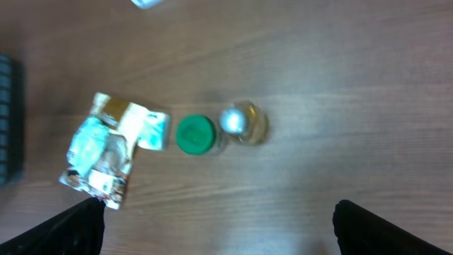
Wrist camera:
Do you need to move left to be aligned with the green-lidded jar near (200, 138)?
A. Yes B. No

A.

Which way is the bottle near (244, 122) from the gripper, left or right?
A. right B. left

A.

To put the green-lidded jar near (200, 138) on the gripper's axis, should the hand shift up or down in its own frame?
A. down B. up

A.

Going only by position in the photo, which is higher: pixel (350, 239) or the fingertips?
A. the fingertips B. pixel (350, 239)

A.

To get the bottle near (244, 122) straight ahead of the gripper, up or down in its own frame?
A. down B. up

A.

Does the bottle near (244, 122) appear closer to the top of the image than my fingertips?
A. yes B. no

A.

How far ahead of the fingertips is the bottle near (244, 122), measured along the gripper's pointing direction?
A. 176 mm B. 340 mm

A.

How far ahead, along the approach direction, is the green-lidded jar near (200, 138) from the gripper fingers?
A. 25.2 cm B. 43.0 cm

A.

